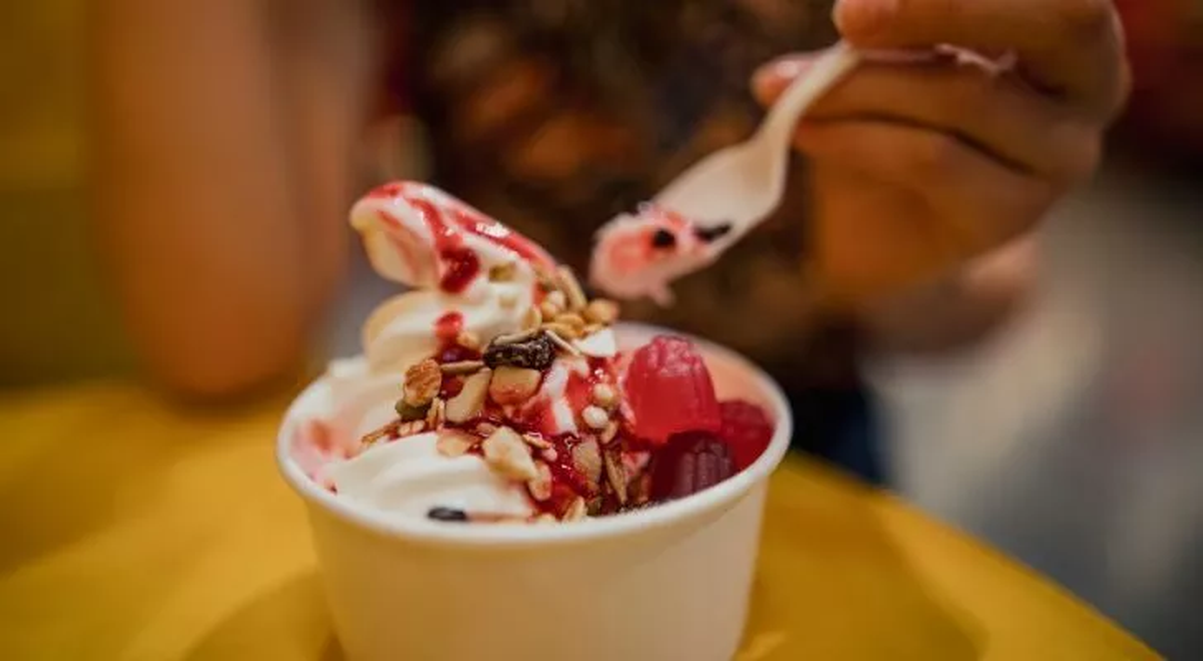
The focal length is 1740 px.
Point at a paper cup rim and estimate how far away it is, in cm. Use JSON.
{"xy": [549, 531], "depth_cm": 30.1}
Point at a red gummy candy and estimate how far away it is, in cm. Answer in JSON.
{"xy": [670, 390], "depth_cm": 34.0}
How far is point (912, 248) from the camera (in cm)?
47.2
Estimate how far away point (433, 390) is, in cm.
33.6
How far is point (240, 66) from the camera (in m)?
0.48
